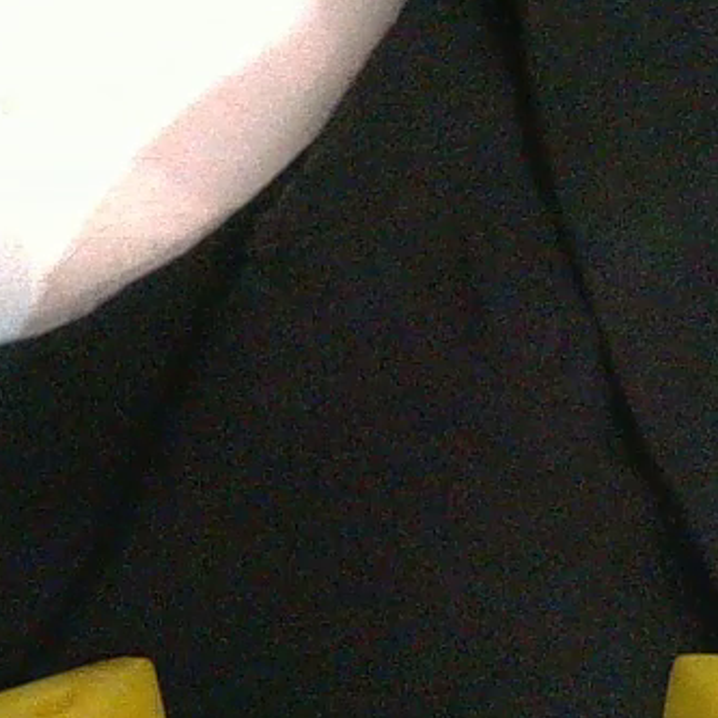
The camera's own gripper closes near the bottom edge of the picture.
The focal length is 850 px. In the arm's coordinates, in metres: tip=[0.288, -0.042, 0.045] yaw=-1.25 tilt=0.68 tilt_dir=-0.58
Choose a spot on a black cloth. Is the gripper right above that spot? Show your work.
Black cloth: at (645, 337)
Going straight down, the gripper lands at: (283, 616)
Error right in the image ≈ 0.069 m
Error up in the image ≈ 0.039 m
Image right, in the arm's axes = (cos(yaw), sin(yaw)) = (cos(-1.25), sin(-1.25)) = (0.315, -0.949)
Image up, in the arm's axes = (-sin(yaw), cos(yaw)) = (0.949, 0.315)
Move = error right · image right + error up · image up = 0.069 · (0.315, -0.949) + 0.039 · (0.949, 0.315) = (0.059, -0.053) m
Target = tip + move = (0.288, -0.042) + (0.059, -0.053) = (0.347, -0.095) m
Distance to move = √(0.059² + (-0.053)²) = 0.079 m
Lined up (within 0.02 m)? 0.079 ≥ 0.02, so no
